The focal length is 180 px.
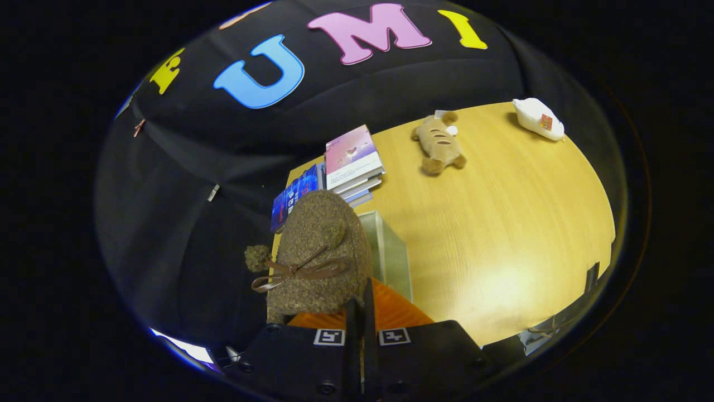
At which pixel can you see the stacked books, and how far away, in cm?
[352, 164], 47.3 cm

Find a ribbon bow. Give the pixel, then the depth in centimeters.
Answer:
[318,263], 12.2 centimeters

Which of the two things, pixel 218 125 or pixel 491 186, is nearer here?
pixel 491 186

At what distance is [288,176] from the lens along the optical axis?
37.26 inches

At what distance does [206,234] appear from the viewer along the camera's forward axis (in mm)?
672

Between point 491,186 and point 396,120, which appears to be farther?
point 396,120

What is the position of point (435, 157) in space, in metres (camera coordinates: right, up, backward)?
(0.186, 0.148, -0.419)

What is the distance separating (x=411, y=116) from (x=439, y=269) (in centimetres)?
66.5

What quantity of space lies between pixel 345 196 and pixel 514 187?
44.8cm

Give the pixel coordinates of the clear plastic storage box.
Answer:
[390,254]

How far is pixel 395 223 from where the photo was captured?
1.441 feet

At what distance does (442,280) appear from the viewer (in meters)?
0.313

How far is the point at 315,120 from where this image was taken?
2.143ft

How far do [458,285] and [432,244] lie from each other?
11.8 centimetres

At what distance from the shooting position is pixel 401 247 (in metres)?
0.346

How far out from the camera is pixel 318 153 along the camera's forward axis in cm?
82.2

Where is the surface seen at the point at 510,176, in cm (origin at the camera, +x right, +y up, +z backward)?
(37.6, 9.2, -34.5)

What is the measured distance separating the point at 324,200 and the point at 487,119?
685 mm

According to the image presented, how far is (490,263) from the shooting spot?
282 millimetres

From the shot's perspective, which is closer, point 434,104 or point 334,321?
point 334,321
